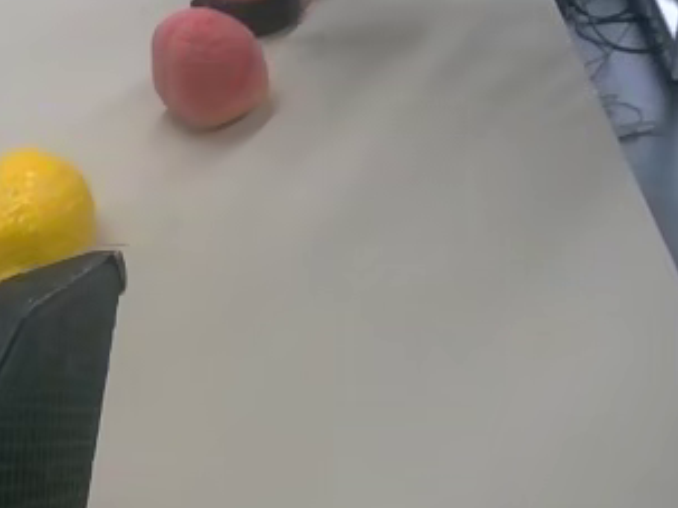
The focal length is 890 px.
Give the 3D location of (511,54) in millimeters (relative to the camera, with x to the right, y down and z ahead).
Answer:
(95, -110, 486)

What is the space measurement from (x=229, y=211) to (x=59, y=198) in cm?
8.0

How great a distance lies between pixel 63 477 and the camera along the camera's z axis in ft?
0.258

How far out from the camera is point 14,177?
370 millimetres

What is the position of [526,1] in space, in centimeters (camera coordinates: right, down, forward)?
(11.2, -15.1, 52.4)

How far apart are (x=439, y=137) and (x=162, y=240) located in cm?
14.5

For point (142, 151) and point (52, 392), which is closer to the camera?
point (52, 392)

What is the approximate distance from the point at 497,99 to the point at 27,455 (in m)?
0.414

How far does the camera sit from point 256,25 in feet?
1.639

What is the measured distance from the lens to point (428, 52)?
0.494 meters

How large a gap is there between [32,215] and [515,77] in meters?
0.258

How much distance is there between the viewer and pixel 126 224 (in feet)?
1.360

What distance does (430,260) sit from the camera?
0.380m

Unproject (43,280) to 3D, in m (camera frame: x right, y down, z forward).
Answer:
(-0.029, 0.003, 0.085)

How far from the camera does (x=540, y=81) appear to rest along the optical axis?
468 millimetres

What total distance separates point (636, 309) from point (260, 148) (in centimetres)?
19.7

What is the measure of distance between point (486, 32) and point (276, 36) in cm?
12.2

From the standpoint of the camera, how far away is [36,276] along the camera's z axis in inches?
3.47

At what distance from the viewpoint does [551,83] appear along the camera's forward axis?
46.5 centimetres
